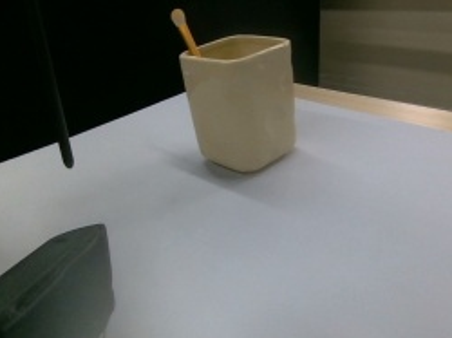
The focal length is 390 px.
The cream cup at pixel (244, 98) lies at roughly 33.7 centimeters from the camera.
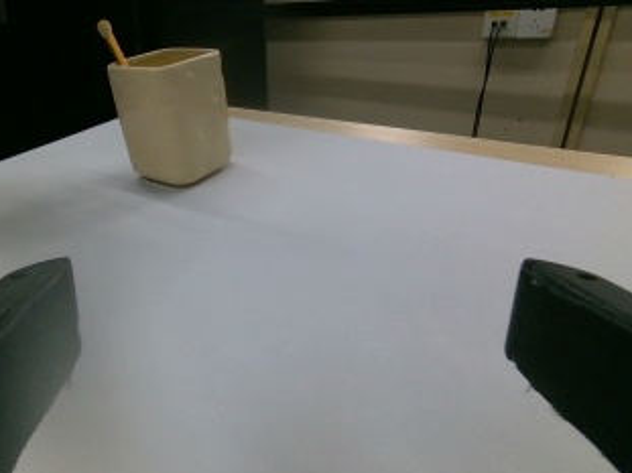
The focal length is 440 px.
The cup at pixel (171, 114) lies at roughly 37.6 centimeters from the camera.
